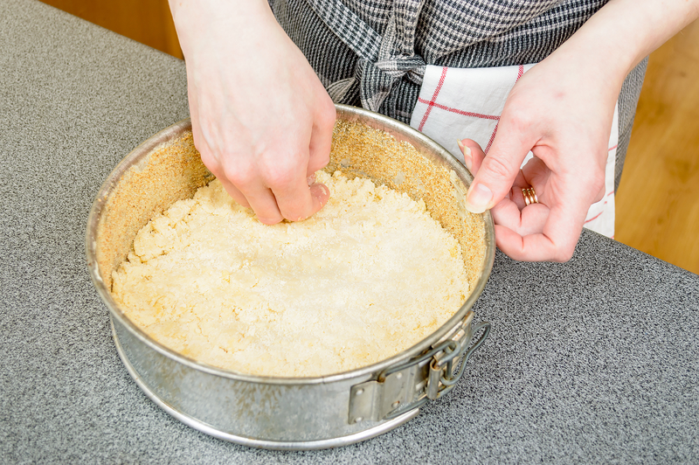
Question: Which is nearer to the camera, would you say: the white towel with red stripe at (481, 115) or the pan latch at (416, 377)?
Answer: the pan latch

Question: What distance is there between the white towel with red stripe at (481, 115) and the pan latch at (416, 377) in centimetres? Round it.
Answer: 24 cm

